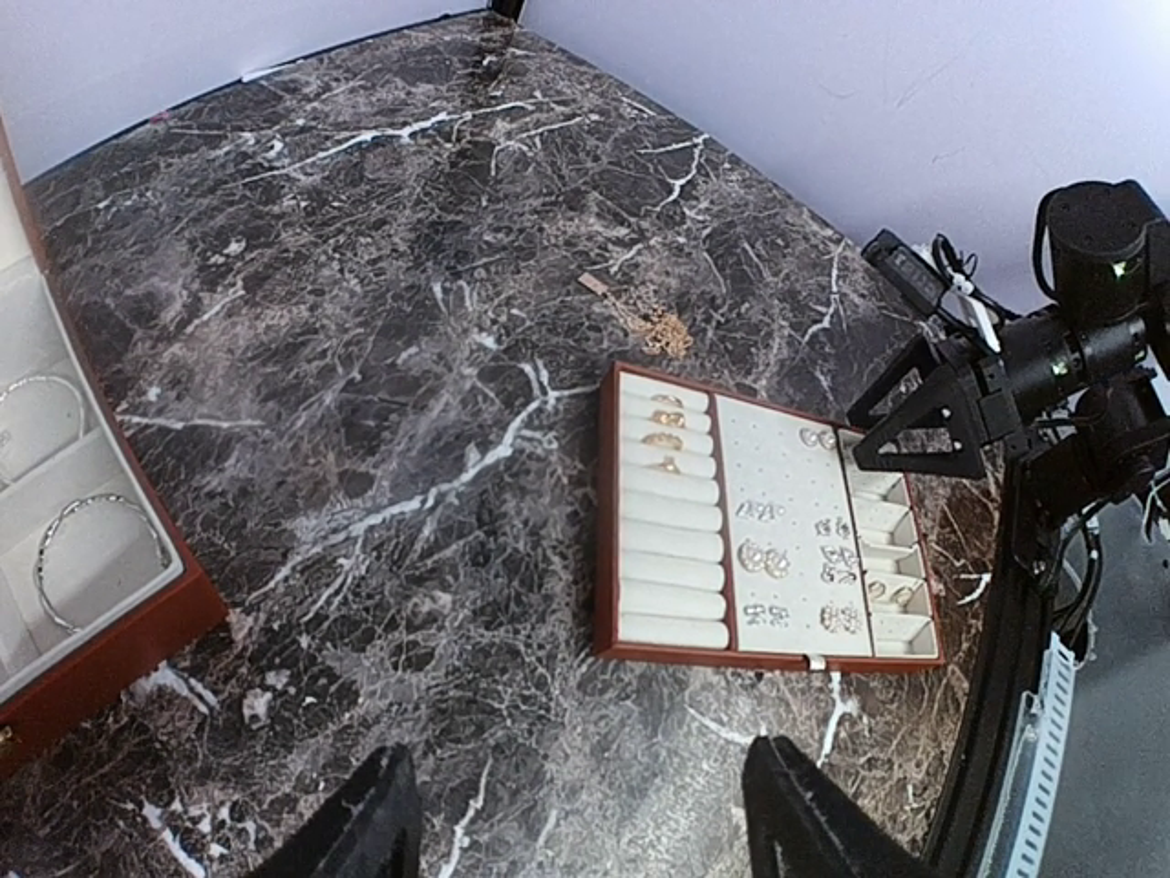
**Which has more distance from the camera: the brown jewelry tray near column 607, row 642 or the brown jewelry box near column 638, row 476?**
The brown jewelry box.

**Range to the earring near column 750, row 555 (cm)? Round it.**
30 centimetres.

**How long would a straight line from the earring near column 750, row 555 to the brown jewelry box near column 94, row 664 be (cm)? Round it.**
29 centimetres.

